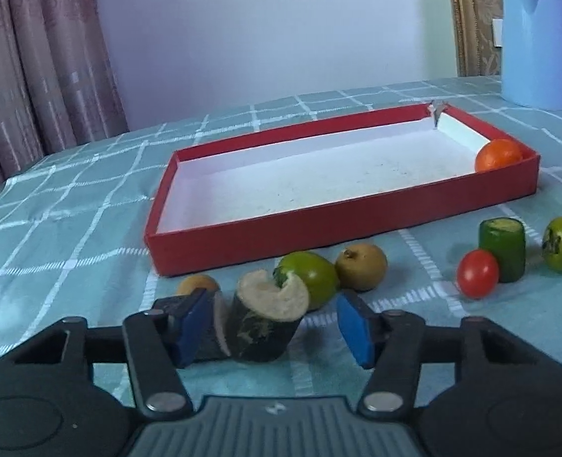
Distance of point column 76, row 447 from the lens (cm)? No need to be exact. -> Approximately 5 centimeters
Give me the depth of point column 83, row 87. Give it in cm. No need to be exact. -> Approximately 112 centimeters
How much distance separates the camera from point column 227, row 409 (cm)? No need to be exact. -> Approximately 6 centimeters
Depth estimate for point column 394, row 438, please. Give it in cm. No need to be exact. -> Approximately 5 centimeters
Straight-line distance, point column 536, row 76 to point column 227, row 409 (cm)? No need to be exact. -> Approximately 64 centimeters
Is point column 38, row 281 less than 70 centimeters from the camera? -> Yes
